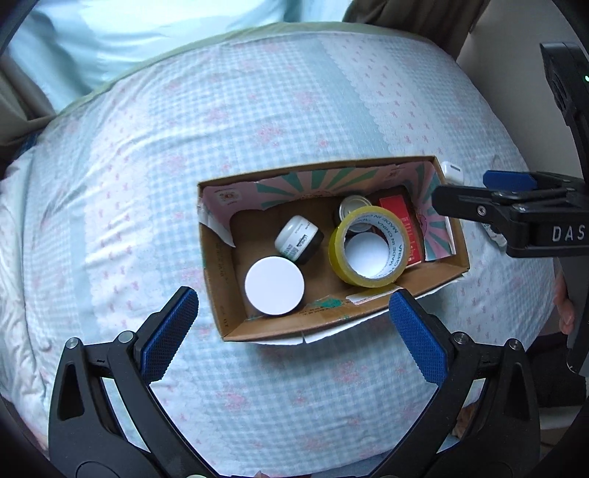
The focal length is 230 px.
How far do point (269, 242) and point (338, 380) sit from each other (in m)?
0.24

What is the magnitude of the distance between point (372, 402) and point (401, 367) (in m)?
0.07

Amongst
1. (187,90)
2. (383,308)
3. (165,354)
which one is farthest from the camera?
(187,90)

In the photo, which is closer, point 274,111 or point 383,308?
point 383,308

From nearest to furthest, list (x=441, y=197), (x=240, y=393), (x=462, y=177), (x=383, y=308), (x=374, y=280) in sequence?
(x=441, y=197) < (x=383, y=308) < (x=374, y=280) < (x=240, y=393) < (x=462, y=177)

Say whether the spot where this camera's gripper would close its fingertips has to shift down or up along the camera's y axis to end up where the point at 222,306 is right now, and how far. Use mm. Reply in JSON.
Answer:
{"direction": "down", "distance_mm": 51}

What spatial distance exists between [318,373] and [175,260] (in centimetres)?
27.4

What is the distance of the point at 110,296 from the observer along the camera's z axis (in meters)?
0.28

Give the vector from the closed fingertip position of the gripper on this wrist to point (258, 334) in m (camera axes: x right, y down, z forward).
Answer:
(-0.035, 0.073, 0.074)

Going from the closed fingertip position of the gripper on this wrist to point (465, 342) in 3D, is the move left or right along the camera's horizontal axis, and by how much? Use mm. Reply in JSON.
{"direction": "right", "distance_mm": 67}

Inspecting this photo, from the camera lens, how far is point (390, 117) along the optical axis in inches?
15.24

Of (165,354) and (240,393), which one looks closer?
(165,354)

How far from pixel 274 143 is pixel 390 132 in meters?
0.22

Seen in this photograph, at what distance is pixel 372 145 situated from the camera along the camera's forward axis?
0.37 m

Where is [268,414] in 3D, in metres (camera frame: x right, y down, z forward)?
(-0.041, 0.293, 0.257)

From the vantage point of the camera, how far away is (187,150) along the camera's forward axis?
350 mm

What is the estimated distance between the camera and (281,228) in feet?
1.06

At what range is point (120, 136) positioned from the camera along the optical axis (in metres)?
0.35

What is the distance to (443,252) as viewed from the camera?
0.28 m

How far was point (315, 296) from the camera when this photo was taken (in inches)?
12.10

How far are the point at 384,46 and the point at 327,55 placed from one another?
7.83 inches

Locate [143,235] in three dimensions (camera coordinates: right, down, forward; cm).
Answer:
(-24.9, 1.7, 31.4)

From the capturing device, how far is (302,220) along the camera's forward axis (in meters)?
0.28

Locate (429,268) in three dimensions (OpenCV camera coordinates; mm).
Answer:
(196, 63, 287)

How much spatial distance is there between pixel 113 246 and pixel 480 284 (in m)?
0.69

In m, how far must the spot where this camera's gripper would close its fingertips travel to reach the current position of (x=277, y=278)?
0.13

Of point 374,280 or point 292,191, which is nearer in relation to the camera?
point 374,280
